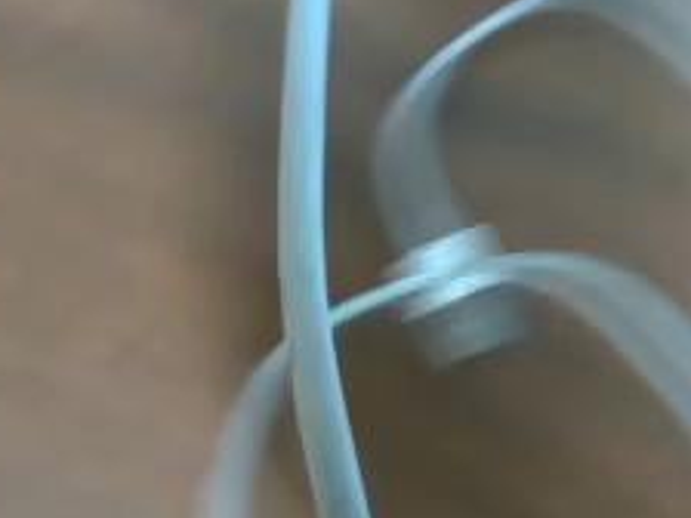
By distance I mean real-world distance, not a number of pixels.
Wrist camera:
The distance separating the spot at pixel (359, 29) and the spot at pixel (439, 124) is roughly 2.9 centimetres.
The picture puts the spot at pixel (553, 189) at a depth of 22.7 centimetres.
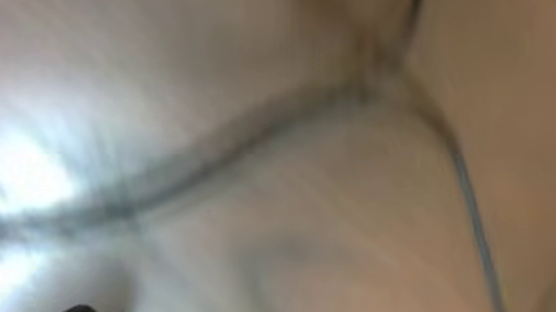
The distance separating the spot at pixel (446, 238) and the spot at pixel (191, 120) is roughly 16.5 centimetres.
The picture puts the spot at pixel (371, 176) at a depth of 33.9 centimetres.
